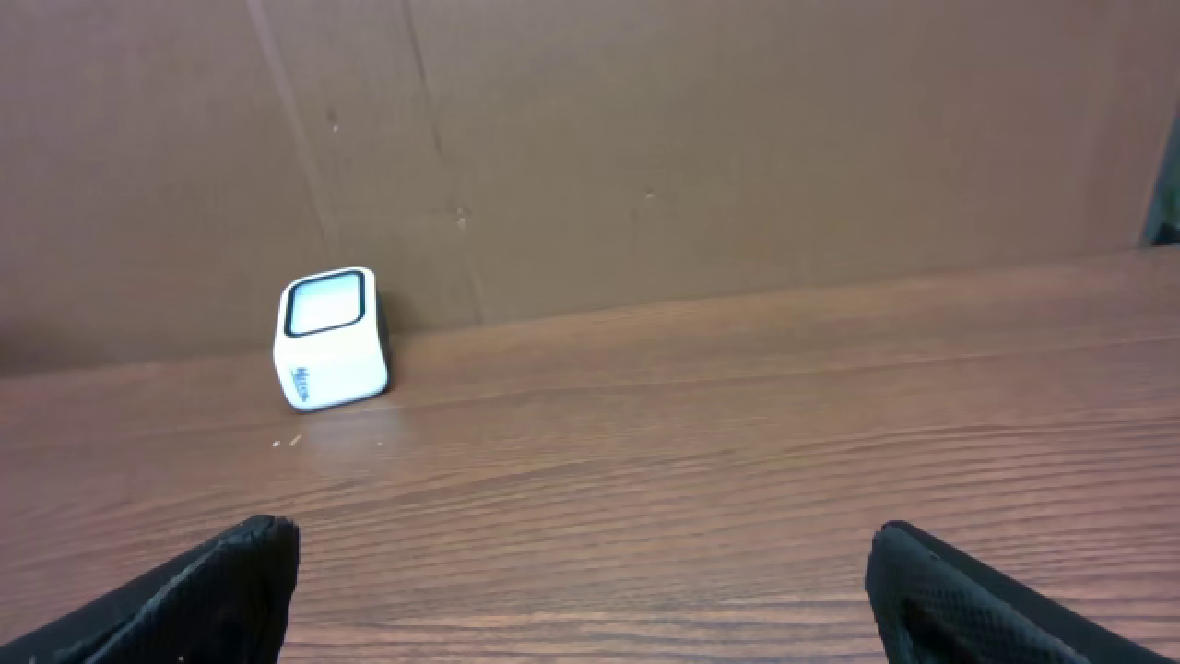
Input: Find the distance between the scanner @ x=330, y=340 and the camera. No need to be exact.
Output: It's roughly 0.52 m from the lens.
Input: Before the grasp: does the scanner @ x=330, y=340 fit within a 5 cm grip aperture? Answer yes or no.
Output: No
